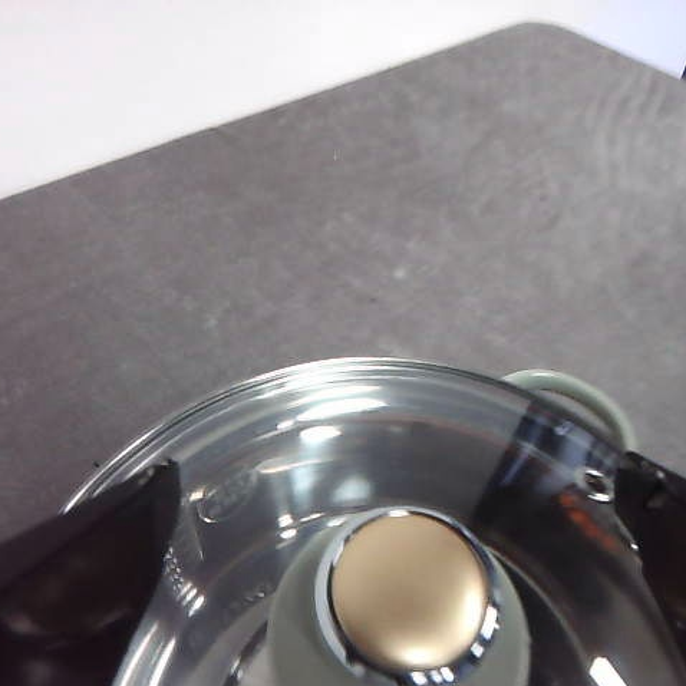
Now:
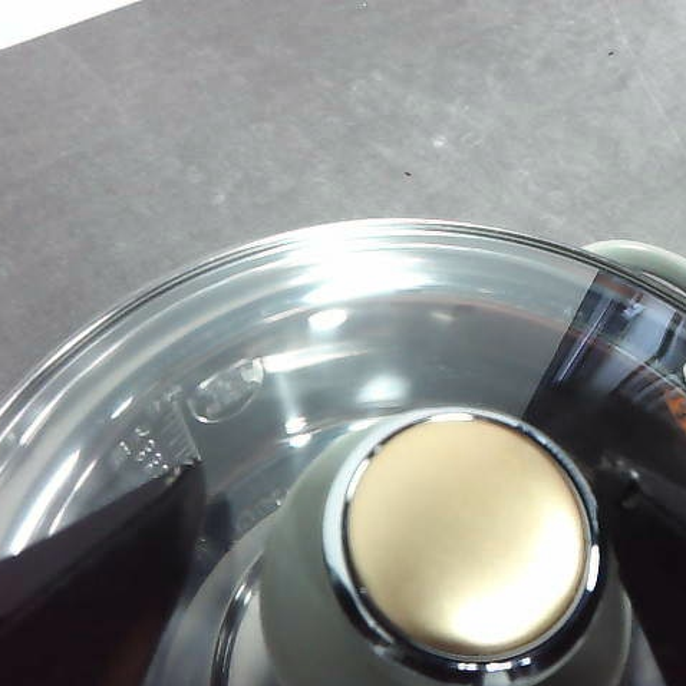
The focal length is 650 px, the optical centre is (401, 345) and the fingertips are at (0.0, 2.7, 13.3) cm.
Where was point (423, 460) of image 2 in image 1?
[382, 543]
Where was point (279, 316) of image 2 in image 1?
[270, 434]
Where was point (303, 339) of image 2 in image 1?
[290, 452]
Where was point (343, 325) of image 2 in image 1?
[321, 439]
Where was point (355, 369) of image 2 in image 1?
[331, 474]
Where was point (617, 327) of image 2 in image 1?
[531, 441]
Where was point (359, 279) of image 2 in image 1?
[334, 403]
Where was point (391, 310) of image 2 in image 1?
[360, 428]
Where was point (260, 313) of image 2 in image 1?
[255, 432]
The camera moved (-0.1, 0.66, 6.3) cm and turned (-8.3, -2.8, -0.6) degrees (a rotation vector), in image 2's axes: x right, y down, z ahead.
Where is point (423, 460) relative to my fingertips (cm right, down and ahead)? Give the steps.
Same point in image 1: (382, 543)
Lens distortion: small
With the camera's turn undone = (382, 543) rotated by (8.3, 2.8, 0.6) degrees = (412, 444)
Parallax in y = 444 − 460 = -16 px
Pixels from centre = 444 − 345 = 99 px
Depth = (focal length × move down − pixels from centre × move ahead) / parallax = (650 × 0.66 − 99 × 6.3) / (-16) = (429 − 623.7) / (-16) = -194.7 / (-16) = 12.2 cm
Right of the camera = (x − centre x) × depth / focal length = (423 − 401) × 12.2 / 650 = 0.4 cm
Down from the camera = (y − centre y) × depth / focal length = (460 − 345) × 12.2 / 650 = 2.2 cm
From the fingertips = (right, down, depth) − fingertips = (0.4, 2.2, 12.2) − (0.0, 2.7, 13.3) = (0.4, -0.5, -1.1) cm
Between the fingers? yes
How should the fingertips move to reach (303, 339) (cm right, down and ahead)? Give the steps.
Same point in image 1: (290, 452)
Lens distortion: small
With the camera's turn undone = (290, 452) rotated by (8.3, 2.8, 0.6) degrees = (323, 355)
Parallax in x = 323 − 303 = 20 px
Pixels from centre = 323 − 401 = -78 px
Depth = (focal length × move right − pixels from centre × move ahead) / parallax = (650 × (-0.1) − (-78) × 6.3) / 20 = (-65 − (-491.4)) / 20 = 426.4 / 20 = 21.3 cm
Right of the camera = (x − centre x) × depth / focal length = (303 − 401) × 21.3 / 650 = -3.2 cm
Down from the camera = (y − centre y) × depth / focal length = (339 − 345) × 21.3 / 650 = -0.2 cm
From the fingertips = (right, down, depth) − fingertips = (-3.2, -0.2, 21.3) − (0.0, 2.7, 13.3) = (-3.2, -2.9, 8.0) cm
Between the fingers? no
